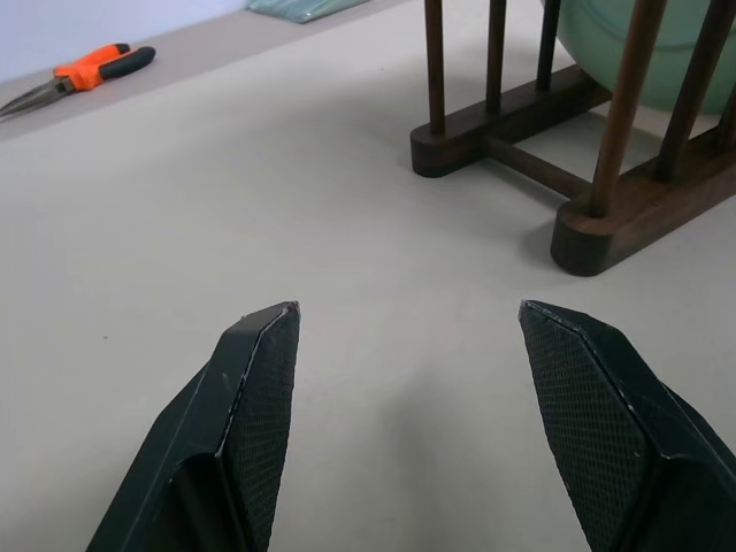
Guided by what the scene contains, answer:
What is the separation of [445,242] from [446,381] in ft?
0.220

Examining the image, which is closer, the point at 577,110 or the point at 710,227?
the point at 710,227

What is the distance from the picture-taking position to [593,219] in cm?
15.9

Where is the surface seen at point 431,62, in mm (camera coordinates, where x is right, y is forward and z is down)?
(28, 202, -96)

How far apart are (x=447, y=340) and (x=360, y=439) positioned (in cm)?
4.3

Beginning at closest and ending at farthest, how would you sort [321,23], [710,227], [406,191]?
[710,227]
[406,191]
[321,23]

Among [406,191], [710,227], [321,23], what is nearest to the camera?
[710,227]

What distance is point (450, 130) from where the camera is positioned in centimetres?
22.5

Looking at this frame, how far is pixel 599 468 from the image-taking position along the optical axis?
70 mm

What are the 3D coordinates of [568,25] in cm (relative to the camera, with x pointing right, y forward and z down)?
(10.0, 22.6, -12.7)

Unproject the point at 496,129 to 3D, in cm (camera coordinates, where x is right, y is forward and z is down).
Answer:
(6.5, 23.0, -7.5)

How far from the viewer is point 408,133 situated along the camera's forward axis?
259 millimetres

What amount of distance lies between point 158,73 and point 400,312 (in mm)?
395

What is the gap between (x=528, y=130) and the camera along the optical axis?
24.2 cm

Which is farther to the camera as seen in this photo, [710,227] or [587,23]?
[587,23]

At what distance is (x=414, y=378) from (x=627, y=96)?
0.106 metres

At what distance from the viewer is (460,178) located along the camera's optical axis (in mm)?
220

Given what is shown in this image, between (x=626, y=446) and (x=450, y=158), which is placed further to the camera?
(x=450, y=158)

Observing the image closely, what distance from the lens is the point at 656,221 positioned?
165mm

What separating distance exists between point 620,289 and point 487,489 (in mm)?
89

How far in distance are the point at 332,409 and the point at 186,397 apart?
67 millimetres

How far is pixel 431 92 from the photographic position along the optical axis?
8.35 inches

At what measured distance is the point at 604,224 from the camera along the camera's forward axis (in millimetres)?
157
